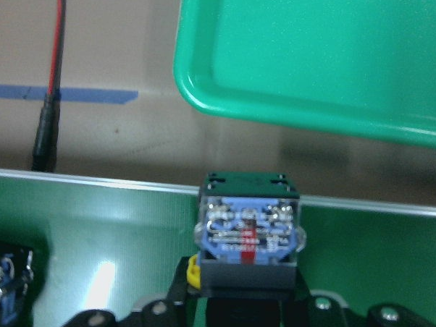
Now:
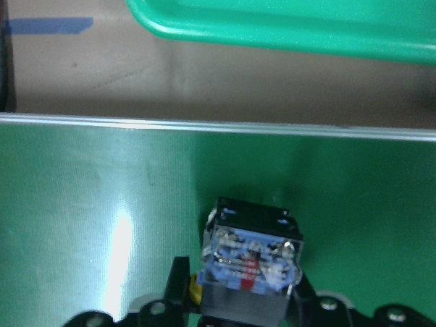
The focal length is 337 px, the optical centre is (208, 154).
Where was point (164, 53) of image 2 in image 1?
[200, 126]
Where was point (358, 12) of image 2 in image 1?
[370, 101]
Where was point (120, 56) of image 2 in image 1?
[160, 125]
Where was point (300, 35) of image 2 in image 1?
[325, 119]
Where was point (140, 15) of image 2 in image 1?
[186, 92]
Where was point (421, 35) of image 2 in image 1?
[424, 122]
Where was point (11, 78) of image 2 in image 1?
[54, 140]
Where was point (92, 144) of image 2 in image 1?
[147, 206]
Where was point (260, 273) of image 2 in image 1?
moved
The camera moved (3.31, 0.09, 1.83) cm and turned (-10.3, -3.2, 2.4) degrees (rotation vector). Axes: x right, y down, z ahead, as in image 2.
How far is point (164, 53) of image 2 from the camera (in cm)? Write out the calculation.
Match in image 1: (200, 126)
Lens distortion: small
Corrected for the turn = (200, 126) rotated by (10.3, 3.2, -2.4) degrees = (216, 63)
Disparity in x = 216 − 164 = 52 px
Pixels from centre = 216 − 208 = 8 px
Depth = (focal length × move right − pixels from centre × move ahead) / disparity = (337 × 3.31 − 8 × 1.83) / 52 = (1115.47 − 14.64) / 52 = 1100.83 / 52 = 21.2 cm
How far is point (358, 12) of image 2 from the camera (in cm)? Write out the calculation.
Match in image 1: (370, 101)
Lens distortion: small
Corrected for the turn = (370, 101) rotated by (10.3, 3.2, -2.4) degrees = (399, 26)
Disparity in x = 399 − 358 = 41 px
Pixels from centre = 399 − 208 = 191 px
Depth = (focal length × move right − pixels from centre × move ahead) / disparity = (337 × 3.31 − 191 × 1.83) / 41 = (1115.47 − 349.53) / 41 = 765.94 / 41 = 18.7 cm
